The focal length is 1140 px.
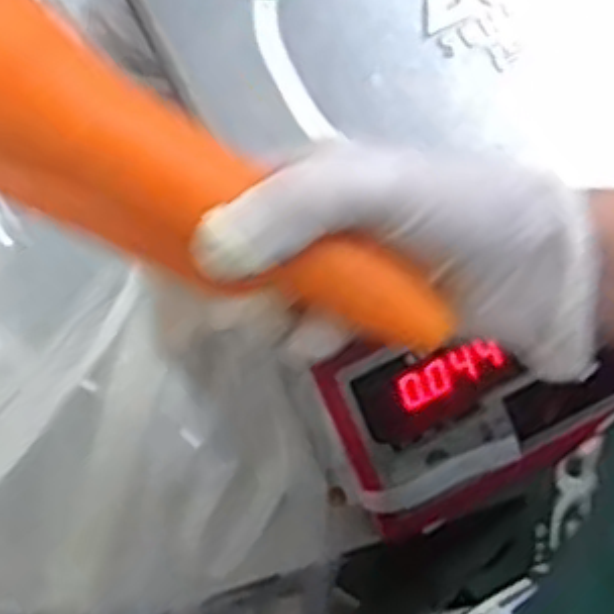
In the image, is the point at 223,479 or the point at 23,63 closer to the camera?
the point at 23,63

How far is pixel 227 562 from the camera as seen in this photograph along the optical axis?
0.54 m

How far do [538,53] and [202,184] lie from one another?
0.728 ft

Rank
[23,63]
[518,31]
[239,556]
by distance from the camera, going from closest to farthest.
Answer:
1. [23,63]
2. [518,31]
3. [239,556]

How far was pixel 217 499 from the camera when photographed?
545 mm

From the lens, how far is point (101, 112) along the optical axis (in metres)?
0.32

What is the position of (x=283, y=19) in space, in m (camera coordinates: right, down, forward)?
(-0.010, -0.126, 0.490)

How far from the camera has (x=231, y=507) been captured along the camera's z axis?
1.796 ft

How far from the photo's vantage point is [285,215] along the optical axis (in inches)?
12.32

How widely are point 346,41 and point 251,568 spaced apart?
246 millimetres

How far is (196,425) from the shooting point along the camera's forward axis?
0.55 m

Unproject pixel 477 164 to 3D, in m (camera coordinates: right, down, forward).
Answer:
(0.052, -0.043, 0.344)

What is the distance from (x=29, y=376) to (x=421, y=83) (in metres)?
0.22

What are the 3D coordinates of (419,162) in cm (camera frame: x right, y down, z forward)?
(3.4, -4.3, 33.9)

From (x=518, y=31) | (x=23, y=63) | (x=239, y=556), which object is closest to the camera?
(x=23, y=63)

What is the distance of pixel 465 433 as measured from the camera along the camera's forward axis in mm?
516

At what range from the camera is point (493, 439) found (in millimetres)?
518

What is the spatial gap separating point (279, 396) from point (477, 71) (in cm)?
18.1

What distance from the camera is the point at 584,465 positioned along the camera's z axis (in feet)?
1.19

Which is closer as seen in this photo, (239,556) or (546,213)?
(546,213)

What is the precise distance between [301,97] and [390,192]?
0.539ft

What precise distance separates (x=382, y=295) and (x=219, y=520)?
23.2cm

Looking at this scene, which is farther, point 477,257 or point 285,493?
point 285,493
